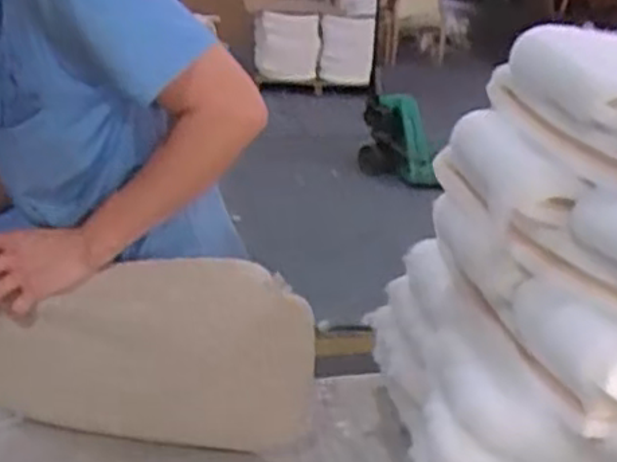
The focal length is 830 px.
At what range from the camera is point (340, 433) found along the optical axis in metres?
1.10

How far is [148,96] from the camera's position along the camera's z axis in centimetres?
93.5

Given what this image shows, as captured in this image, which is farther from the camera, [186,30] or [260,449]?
[260,449]

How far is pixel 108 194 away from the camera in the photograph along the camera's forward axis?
1.01m

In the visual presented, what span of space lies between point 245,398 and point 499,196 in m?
0.39

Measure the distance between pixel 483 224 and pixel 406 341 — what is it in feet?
0.63

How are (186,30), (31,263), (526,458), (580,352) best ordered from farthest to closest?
(31,263), (186,30), (526,458), (580,352)

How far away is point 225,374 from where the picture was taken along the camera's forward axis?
3.239ft

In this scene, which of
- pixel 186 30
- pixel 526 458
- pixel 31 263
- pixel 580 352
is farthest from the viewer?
pixel 31 263

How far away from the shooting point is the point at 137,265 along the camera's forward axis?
101.7 centimetres

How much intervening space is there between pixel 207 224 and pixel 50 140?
22.0 centimetres

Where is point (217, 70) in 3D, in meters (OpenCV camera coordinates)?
(-0.099, -0.174, 0.906)

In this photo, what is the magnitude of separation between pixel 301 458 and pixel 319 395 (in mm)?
147

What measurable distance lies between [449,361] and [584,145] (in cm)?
26.0

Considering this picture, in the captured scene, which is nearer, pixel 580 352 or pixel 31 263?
pixel 580 352

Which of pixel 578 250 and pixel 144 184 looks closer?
pixel 578 250

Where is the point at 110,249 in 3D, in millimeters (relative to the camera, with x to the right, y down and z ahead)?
(-236, 22, 990)

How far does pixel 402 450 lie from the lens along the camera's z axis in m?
1.06

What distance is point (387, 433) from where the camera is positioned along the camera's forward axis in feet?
3.57

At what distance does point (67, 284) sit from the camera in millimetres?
997

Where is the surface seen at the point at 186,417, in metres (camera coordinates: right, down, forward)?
(-0.151, 0.230, 1.025)

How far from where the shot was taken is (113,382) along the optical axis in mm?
1021

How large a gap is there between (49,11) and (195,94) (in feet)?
0.60
